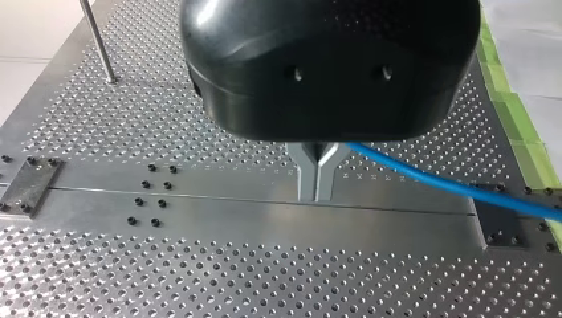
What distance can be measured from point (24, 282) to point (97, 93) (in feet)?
1.117

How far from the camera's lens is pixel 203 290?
46.4cm

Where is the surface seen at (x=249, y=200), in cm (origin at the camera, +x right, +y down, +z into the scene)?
(-4.8, 4.0, 54.4)

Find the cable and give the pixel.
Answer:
[463,191]

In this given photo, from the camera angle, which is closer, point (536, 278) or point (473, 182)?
point (536, 278)

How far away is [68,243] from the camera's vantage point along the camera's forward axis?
1.626 feet

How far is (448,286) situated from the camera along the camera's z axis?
469 mm

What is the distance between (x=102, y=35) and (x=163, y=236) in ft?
1.642

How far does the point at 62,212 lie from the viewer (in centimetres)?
52.4

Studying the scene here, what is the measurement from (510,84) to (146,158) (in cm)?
63.5

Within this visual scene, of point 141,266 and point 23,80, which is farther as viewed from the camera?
point 23,80

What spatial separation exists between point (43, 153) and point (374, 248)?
0.490m

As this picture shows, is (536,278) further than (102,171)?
No

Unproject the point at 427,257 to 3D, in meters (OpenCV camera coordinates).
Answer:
(0.173, 0.105, 0.494)

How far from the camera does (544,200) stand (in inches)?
21.79

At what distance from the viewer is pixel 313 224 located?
0.521 meters

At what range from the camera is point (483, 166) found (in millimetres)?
593

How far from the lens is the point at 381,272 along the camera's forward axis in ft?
1.570
